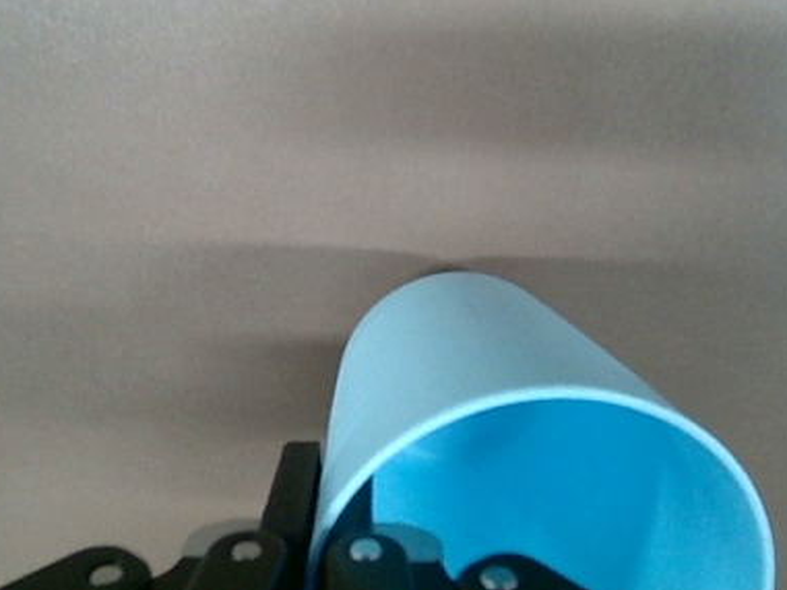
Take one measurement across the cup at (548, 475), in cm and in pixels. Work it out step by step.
Actual span ≈ 6.8 cm
Edge pixels: (323, 482), (742, 470)
Apparent span = √((742 − 323)² + (482 − 470)²) = 419 px
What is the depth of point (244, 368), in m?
0.22
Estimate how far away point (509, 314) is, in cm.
17.7
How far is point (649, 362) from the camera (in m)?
0.22
